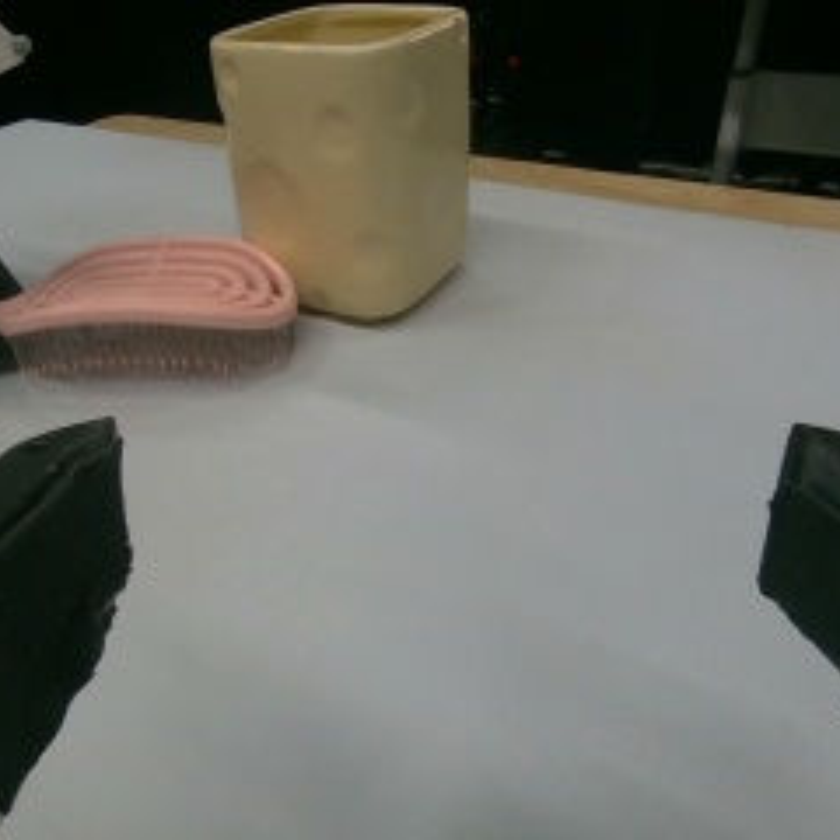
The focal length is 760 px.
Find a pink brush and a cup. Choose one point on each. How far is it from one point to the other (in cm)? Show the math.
Pink brush: at (159, 306), depth ≈ 28.1 cm
Cup: at (337, 78), depth ≈ 26.2 cm
Gap across the image ≈ 10.1 cm
Depth gap = 28.1 - 26.2 = 1.9 cm
Straight-line distance = √(gap across the image² + depth gap²) = √(10.1² + 1.9²) = 10.3 cm
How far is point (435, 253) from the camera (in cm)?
32.3
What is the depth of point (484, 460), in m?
0.249
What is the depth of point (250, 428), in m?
0.273
